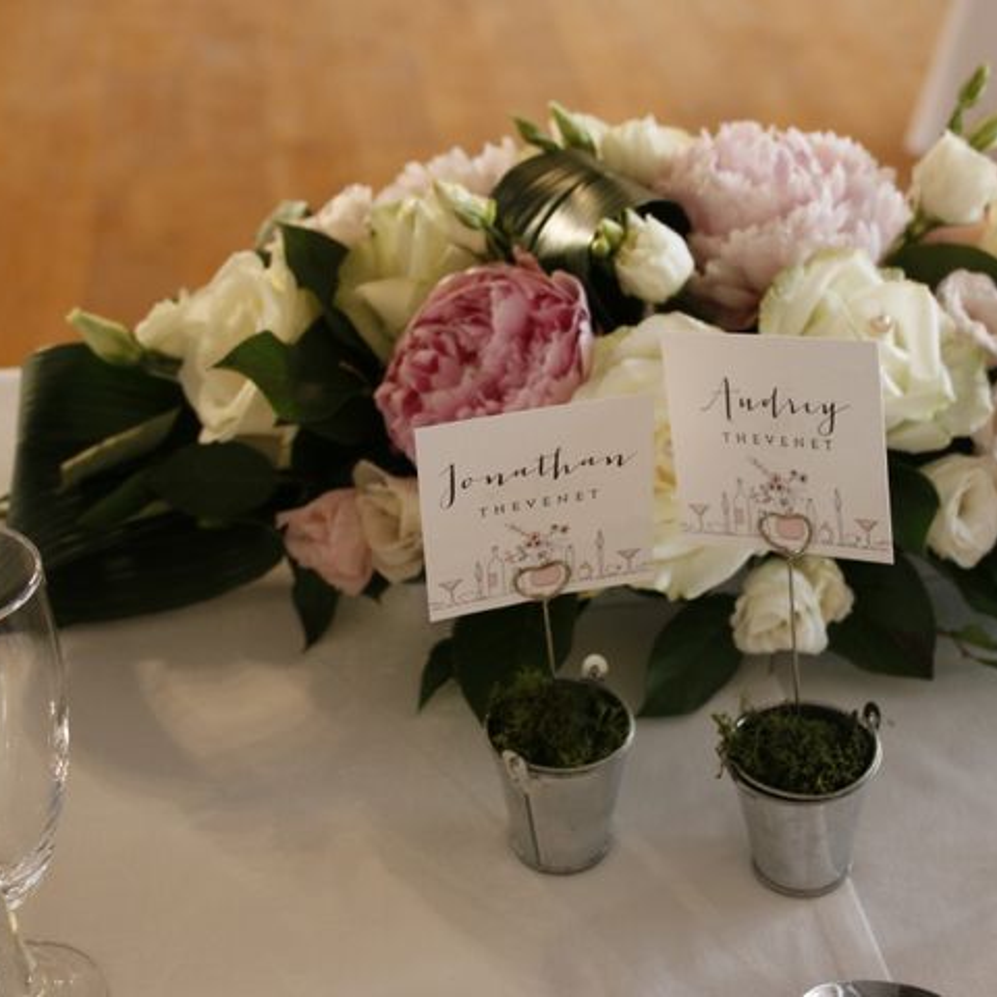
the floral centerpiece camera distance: 38.3 inches
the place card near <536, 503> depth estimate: 35.2 inches
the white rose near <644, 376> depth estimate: 36.3 inches
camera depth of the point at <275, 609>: 42.0 inches
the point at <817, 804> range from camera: 34.7 inches
